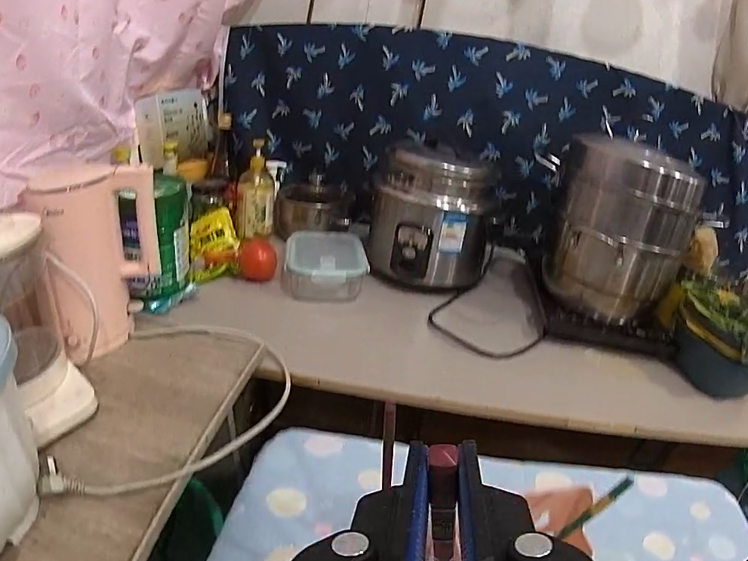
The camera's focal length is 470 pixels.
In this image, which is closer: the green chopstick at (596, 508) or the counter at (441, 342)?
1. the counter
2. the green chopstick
2. the green chopstick

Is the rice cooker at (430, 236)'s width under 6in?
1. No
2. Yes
1. No

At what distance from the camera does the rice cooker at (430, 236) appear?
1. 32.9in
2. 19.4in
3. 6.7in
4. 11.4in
1. 32.9in

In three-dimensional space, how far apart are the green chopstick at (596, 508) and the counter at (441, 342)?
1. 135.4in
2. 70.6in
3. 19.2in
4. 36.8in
3. 19.2in

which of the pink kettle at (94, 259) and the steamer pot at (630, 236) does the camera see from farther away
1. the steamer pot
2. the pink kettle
1. the steamer pot

